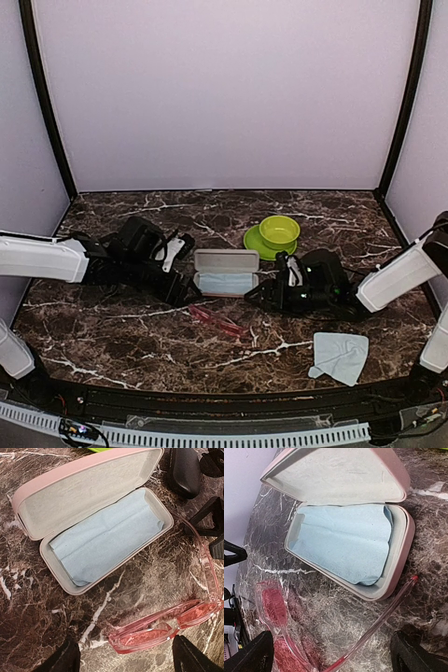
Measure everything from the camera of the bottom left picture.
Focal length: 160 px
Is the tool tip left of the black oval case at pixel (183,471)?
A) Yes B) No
A
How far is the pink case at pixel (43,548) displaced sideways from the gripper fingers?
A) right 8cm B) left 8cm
B
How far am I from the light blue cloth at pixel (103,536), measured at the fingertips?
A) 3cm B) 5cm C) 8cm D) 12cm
D
